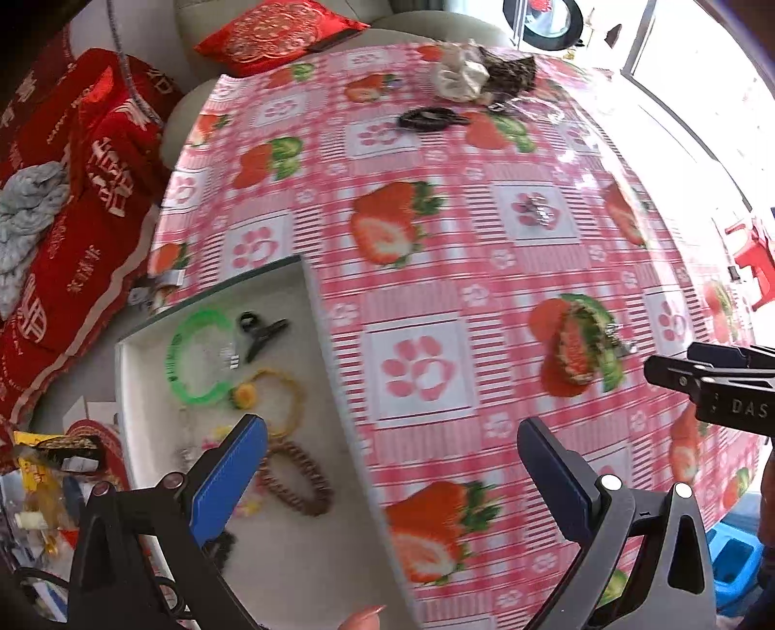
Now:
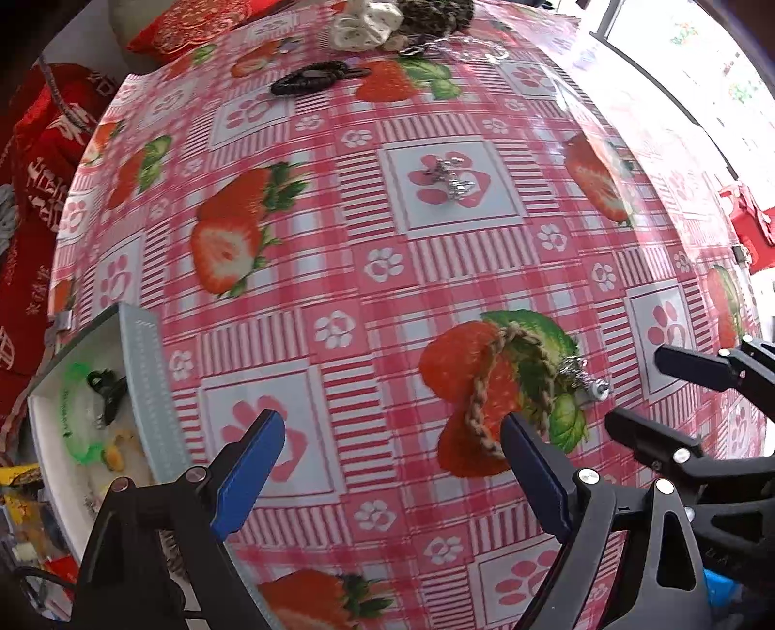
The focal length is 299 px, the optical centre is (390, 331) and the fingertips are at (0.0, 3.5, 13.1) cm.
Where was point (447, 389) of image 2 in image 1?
[544, 337]
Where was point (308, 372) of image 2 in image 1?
[458, 321]
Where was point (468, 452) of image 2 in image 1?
[558, 379]
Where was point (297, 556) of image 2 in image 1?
[434, 468]
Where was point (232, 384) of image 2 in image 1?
[397, 327]
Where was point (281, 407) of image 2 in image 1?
[437, 344]
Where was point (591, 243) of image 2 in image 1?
[621, 258]
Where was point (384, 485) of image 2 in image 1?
[506, 401]
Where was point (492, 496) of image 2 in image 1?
[573, 412]
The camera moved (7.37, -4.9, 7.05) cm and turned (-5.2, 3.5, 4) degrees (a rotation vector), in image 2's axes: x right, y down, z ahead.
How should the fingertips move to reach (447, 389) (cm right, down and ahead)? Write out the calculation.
Match in image 1: (544, 337)
Lens distortion: small
With the camera's turn undone = (544, 337) rotated by (5.2, -3.5, -4) degrees = (521, 300)
Parallax in y = 300 - 389 = -89 px
Pixels from centre = 300 - 331 = -31 px
Depth = (focal length * move down - pixels from centre * move ahead) / parallax = (299 * (-4.9) - (-31) * 7.05) / (-89) = (-1465.1 - (-218.55)) / (-89) = -1246.55 / (-89) = 14.0 cm
Right of the camera = (x - centre x) * depth / focal length = (447 - 390) * 14.0 / 299 = 2.7 cm
Down from the camera = (y - centre y) * depth / focal length = (389 - 331) * 14.0 / 299 = 2.7 cm
From the fingertips = (right, down, depth) - fingertips = (2.7, 2.7, 14.0) - (0.0, 3.5, 13.1) = (2.7, -0.8, 0.9) cm
Would the fingertips close on that exact spot? maybe
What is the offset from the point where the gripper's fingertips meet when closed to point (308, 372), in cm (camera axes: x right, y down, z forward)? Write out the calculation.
Match in image 1: (458, 321)
Lens distortion: small
With the camera's turn undone = (458, 321) rotated by (5.2, -3.5, -4) degrees = (438, 290)
Parallax in x = 438 - 308 = 130 px
Pixels from centre = 438 - 390 = 48 px
Depth = (focal length * move right - pixels from centre * move ahead) / parallax = (299 * 7.37 - 48 * 7.05) / 130 = (2203.63 - 338.4) / 130 = 1865.23 / 130 = 14.3 cm
Right of the camera: about -4.1 cm
Down from the camera: about 2.1 cm
From the fingertips = (right, down, depth) - fingertips = (-4.1, 2.1, 14.3) - (0.0, 3.5, 13.1) = (-4.1, -1.4, 1.2) cm
Would the fingertips close on that exact spot? no
